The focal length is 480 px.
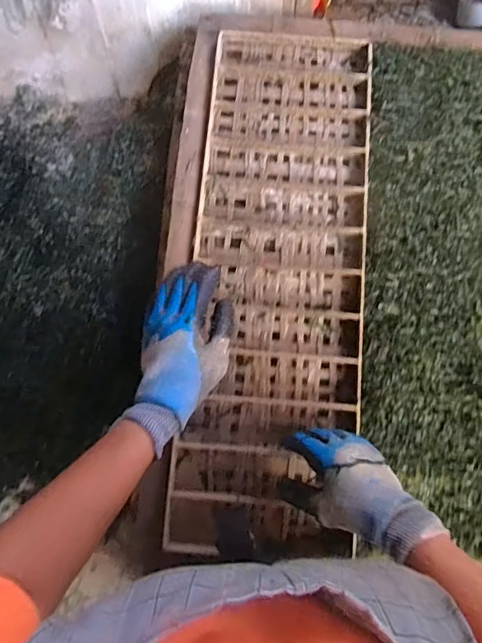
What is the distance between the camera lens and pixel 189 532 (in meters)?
0.63

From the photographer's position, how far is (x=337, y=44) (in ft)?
2.27

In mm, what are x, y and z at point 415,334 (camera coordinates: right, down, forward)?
(233, 16, 623)

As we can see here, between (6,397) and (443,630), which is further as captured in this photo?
(6,397)

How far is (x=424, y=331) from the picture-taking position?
623 millimetres

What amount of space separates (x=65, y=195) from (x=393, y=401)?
0.58m

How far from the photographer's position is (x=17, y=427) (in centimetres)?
68.5

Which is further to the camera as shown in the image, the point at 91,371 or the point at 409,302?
the point at 91,371

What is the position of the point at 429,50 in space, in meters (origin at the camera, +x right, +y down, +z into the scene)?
(0.284, -0.409, 0.672)

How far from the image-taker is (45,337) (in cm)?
67.2

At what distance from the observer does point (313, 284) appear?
65.6 centimetres

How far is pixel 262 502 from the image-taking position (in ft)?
2.04

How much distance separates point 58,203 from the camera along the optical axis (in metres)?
0.73

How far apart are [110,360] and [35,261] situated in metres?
0.18

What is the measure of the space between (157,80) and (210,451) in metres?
0.68

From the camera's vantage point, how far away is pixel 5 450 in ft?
2.25

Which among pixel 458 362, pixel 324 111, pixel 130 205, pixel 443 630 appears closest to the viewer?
pixel 443 630

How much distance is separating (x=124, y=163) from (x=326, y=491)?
588 mm

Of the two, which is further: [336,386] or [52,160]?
[52,160]

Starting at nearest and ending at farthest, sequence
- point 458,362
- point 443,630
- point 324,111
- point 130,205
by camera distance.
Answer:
1. point 443,630
2. point 458,362
3. point 324,111
4. point 130,205

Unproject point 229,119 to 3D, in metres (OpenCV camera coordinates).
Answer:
(-0.017, -0.304, 0.691)

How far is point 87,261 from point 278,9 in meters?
0.51

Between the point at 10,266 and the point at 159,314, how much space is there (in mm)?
270
